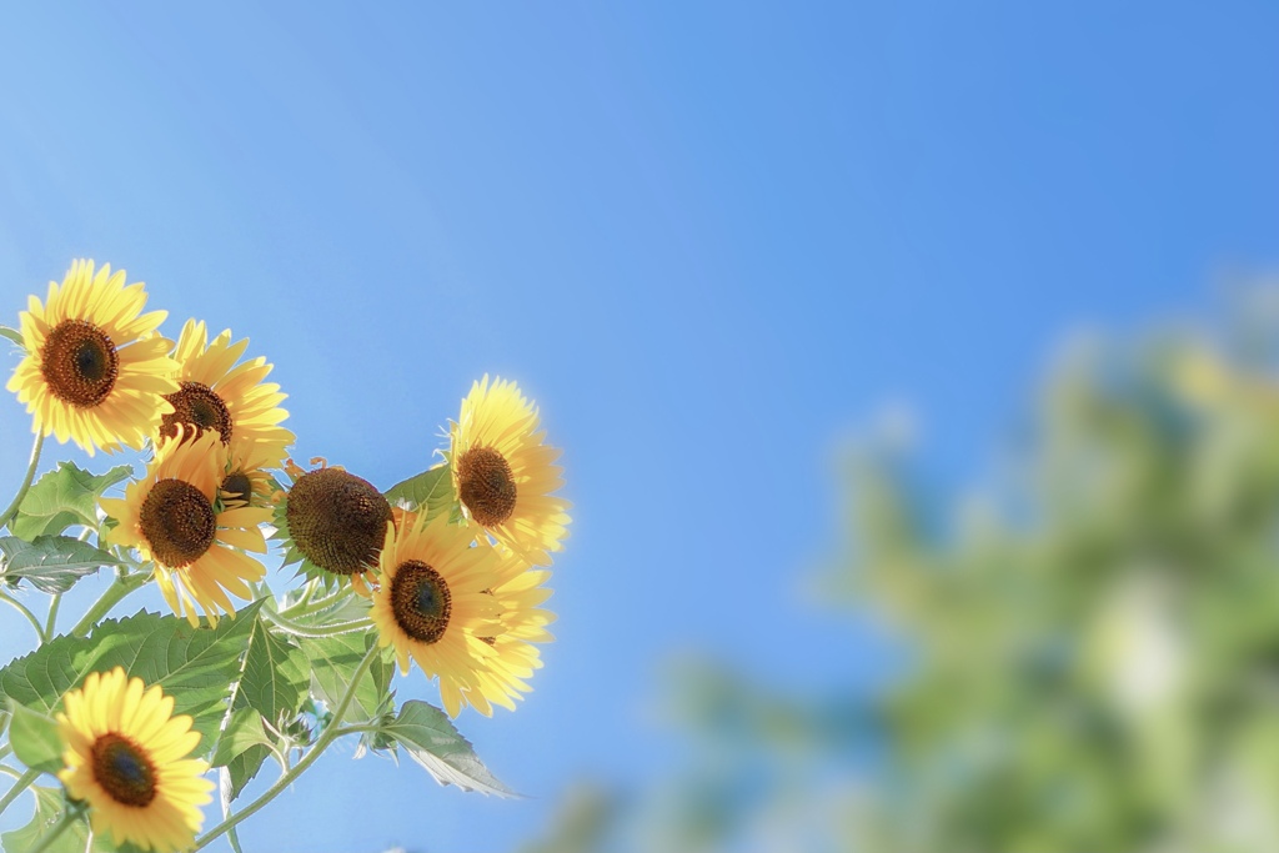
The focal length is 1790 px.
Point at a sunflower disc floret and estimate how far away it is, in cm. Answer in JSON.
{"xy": [336, 520], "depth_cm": 112.7}
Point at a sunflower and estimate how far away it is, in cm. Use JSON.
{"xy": [439, 606], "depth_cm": 111.6}
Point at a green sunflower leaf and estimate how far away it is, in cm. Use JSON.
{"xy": [441, 748], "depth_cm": 108.3}
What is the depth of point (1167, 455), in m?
0.93
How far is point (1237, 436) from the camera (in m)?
0.90
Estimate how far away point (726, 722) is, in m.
1.04
